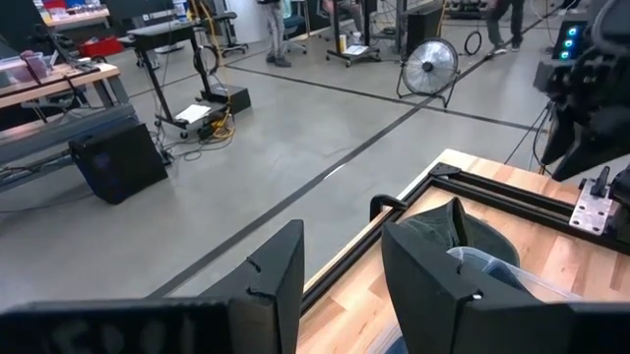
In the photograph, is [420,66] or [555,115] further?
[420,66]

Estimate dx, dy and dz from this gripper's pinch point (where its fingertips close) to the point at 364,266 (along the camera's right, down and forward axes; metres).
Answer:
(0.082, 0.152, 0.517)

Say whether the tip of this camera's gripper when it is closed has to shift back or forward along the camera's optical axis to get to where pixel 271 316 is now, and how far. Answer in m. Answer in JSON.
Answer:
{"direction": "back", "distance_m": 0.051}

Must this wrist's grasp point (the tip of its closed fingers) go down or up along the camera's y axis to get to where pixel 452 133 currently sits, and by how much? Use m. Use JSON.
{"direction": "up", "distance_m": 0.429}

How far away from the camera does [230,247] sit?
1935 mm

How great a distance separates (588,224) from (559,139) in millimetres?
310

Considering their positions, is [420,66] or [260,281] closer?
[260,281]

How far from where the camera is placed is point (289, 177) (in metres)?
2.482

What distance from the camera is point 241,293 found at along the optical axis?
0.199 feet

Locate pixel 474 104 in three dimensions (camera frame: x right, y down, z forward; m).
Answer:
(1.570, -0.753, 3.166)

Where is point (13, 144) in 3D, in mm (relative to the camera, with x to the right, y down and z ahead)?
(-2129, -252, 2205)

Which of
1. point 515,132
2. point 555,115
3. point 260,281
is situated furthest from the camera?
point 515,132

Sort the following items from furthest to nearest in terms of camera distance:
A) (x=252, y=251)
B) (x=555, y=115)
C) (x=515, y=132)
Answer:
(x=515, y=132) → (x=252, y=251) → (x=555, y=115)

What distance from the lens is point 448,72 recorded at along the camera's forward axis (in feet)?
10.511

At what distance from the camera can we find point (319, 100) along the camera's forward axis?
3690 millimetres

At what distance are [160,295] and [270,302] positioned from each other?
6.321 ft

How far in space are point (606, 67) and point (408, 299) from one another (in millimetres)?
406

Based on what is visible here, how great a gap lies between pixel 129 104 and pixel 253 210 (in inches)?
56.17

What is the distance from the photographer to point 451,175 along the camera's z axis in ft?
2.646

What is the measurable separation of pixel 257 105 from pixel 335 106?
3.097ft

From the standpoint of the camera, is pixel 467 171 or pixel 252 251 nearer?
pixel 467 171

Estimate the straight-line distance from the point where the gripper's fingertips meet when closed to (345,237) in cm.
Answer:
181.3

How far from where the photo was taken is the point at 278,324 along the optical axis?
6.5 centimetres

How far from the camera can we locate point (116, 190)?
2.377 metres

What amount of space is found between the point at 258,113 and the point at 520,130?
2567 mm

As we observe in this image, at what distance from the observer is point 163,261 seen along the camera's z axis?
6.212 feet

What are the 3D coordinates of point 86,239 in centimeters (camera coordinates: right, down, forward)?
(-156.1, 40.0, 212.5)
